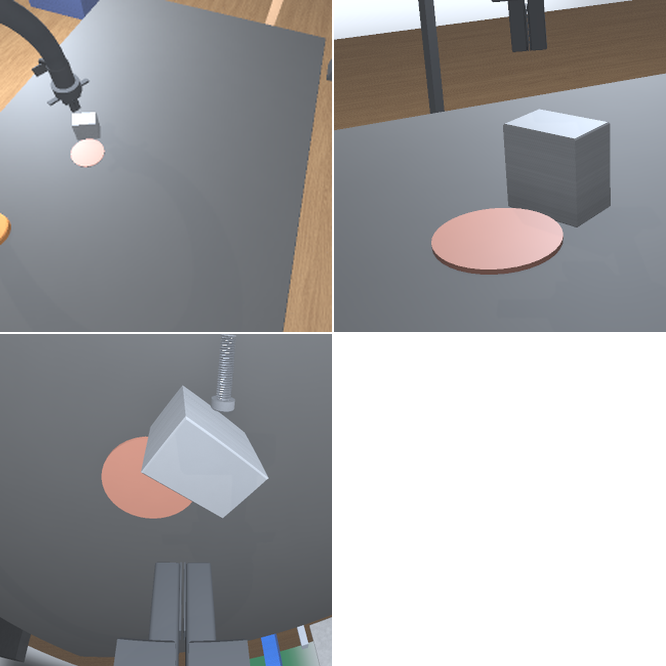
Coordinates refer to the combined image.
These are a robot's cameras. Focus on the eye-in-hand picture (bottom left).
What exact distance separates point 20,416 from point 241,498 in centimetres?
20.8

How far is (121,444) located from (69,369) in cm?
8.1

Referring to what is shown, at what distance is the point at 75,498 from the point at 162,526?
0.344ft

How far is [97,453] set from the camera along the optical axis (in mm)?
222

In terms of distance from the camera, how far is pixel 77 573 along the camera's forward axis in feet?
1.196

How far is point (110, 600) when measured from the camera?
1.381 feet

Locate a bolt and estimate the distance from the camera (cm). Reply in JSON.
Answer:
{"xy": [224, 375], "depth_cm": 15.9}

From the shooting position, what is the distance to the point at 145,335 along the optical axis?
0.153 metres

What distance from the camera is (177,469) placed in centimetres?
14.6

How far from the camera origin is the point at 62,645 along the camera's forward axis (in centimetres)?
72.3

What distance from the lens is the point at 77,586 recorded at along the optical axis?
0.393 m

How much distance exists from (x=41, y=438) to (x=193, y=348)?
6.27 inches

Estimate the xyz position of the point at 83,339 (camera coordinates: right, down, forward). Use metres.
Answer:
(-0.066, -0.123, 0.153)

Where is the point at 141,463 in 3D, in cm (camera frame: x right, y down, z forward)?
(-2.3, -3.4, 22.4)

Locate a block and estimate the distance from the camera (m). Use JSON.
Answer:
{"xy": [202, 455], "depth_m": 0.140}

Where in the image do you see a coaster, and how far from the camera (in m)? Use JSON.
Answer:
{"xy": [137, 485], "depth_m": 0.241}

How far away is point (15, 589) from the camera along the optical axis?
1.434 ft
